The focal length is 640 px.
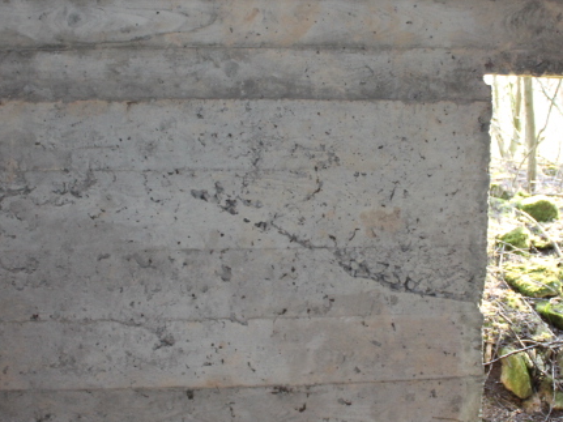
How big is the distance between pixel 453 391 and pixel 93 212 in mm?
1659

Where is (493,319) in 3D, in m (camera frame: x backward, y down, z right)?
(-3.75, 0.64, 1.25)

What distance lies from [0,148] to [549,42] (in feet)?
7.25

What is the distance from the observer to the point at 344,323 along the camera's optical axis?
8.70 feet

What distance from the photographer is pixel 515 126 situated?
731 centimetres

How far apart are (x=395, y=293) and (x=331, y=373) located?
0.43 metres

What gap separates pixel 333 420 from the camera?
2.72m

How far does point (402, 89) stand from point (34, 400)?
76.8 inches

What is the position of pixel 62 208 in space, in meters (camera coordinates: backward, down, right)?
(-2.60, -0.01, -0.87)

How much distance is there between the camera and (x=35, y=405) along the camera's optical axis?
2712 mm

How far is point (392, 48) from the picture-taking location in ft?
8.12

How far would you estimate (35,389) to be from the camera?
106 inches

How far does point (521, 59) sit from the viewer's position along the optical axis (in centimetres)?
250

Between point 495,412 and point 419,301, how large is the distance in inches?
44.0

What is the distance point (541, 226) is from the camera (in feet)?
16.4

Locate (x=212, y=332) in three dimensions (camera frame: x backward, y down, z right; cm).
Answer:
(-266, 49, -28)

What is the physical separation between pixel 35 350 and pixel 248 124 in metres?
1.26

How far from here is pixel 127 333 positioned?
267cm
